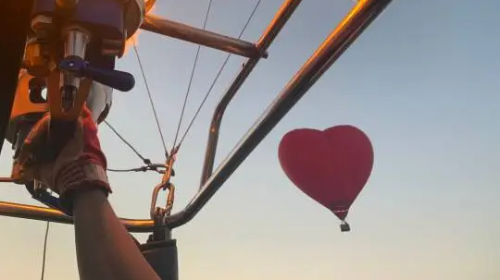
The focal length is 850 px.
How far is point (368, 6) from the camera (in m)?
1.397
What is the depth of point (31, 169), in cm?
129.2
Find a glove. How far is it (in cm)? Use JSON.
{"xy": [65, 159], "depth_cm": 126.2}
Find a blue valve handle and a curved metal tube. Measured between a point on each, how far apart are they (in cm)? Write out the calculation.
Blue valve handle: pixel (98, 74), depth ≈ 115.5 cm
Curved metal tube: pixel (302, 78), depth ≈ 149.3 cm
Gap across the image ≈ 31.3 cm
Depth gap = 149.3 − 115.5 = 33.8 cm
Distance = √(gap across the image² + depth gap²) = √(31.3² + 33.8²) = 46.1 cm
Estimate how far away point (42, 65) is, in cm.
123.7
